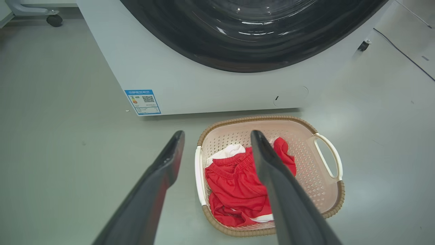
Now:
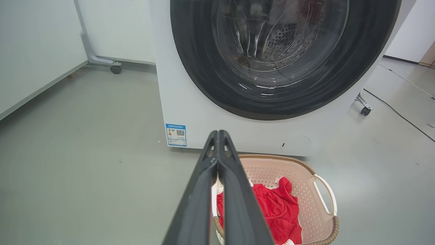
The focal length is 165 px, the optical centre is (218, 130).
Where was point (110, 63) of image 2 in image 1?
[44, 13]
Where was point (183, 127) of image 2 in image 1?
[150, 92]
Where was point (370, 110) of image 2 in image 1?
[368, 45]
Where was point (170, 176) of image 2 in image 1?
[147, 152]
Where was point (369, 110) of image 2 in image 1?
[367, 44]
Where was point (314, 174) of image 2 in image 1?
[315, 133]
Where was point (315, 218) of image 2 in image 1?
[315, 180]
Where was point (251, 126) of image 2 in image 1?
[238, 80]
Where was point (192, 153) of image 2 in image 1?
[169, 120]
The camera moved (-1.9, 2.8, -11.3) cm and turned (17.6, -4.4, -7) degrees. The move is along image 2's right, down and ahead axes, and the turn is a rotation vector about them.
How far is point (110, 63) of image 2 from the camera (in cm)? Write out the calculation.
Same point in image 1: (44, 13)
Lens distortion: too large to triangulate
Depth ≈ 114.2 cm
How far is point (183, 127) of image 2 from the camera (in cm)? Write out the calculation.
Same point in image 1: (150, 92)
Lens distortion: small
With the camera's turn undone = (150, 92) rotated by (-17.6, 4.4, 7) degrees = (168, 137)
Shift in x = 168 - 183 = -15 px
Pixels from centre = 168 - 218 = -50 px
Depth = (focal length × move right - pixels from centre × move ahead) / shift = (165 × (-1.9) - (-50) × (-11.3)) / (-15) = (-313.5 - 565) / (-15) = -878.5 / (-15) = 58.6 cm
